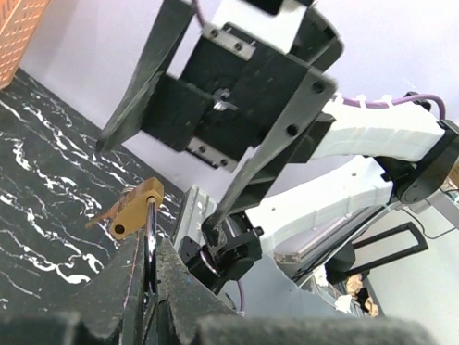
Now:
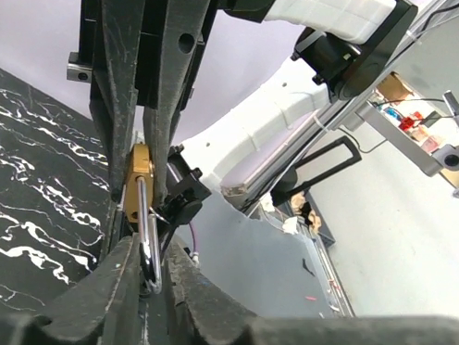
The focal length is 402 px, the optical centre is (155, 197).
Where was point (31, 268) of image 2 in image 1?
hidden
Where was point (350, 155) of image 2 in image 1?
[415, 242]
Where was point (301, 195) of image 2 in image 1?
[358, 278]
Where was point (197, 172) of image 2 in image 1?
[259, 230]
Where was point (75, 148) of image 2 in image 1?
hidden
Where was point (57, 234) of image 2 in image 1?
hidden
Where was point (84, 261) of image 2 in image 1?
hidden
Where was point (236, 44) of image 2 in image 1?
hidden
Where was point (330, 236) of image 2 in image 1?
hidden
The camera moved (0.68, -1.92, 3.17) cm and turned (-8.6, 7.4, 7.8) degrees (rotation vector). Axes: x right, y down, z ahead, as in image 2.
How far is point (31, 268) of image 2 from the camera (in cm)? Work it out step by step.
Match in image 1: hidden, so can't triangulate
Estimated depth ≈ 46.7 cm
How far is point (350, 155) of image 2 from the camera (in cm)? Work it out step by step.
Match in image 1: (415, 242)
Lens distortion: small
Corrected for the turn = (415, 242) rotated by (8.6, -7.4, -7.8) degrees = (346, 151)
Shift in x = 346 - 350 = -4 px, too small to triangulate
Estimated depth ≈ 178.2 cm
